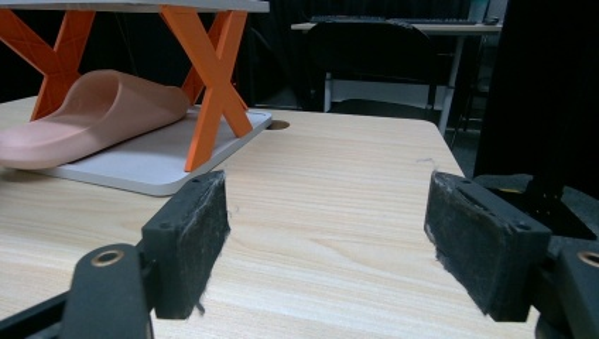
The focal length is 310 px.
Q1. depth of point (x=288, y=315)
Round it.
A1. 7 inches.

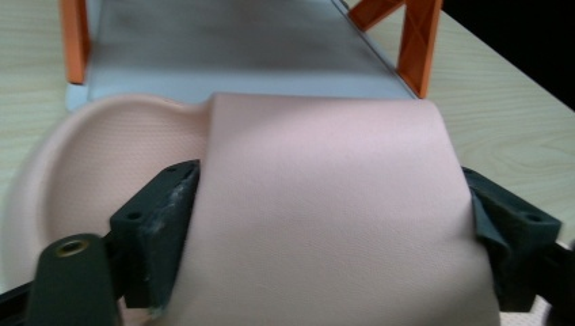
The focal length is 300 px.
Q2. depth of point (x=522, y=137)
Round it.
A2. 11 inches.

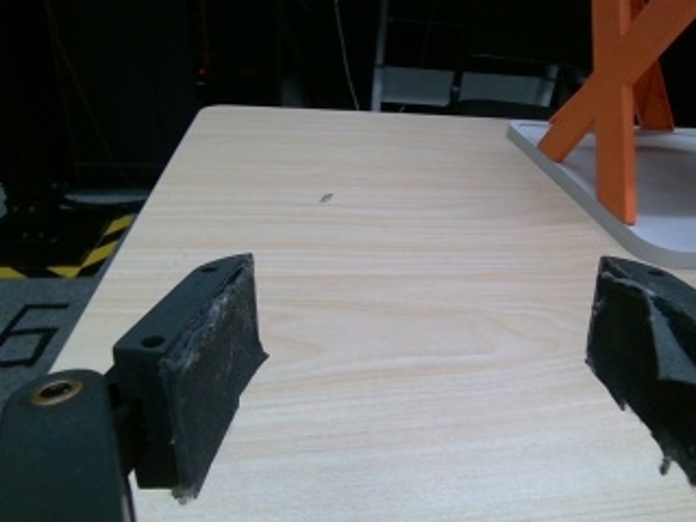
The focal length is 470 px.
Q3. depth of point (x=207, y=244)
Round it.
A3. 10 inches.

